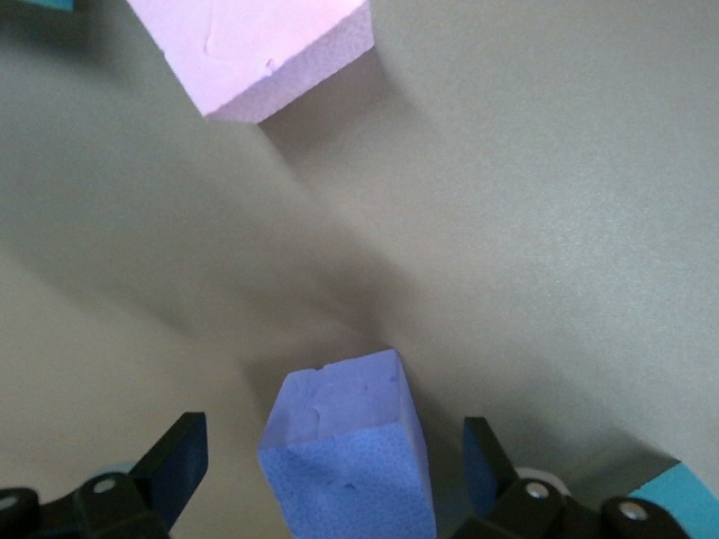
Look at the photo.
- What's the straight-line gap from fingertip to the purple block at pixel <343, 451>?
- Around 0.2 inches, I'd say.
